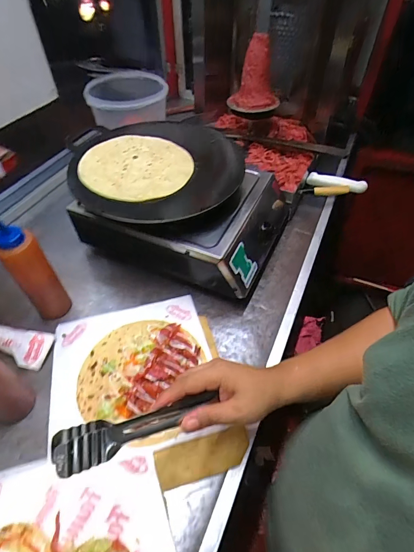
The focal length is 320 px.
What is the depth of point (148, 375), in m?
0.504
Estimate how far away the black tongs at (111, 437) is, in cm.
33.8
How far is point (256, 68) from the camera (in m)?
0.735
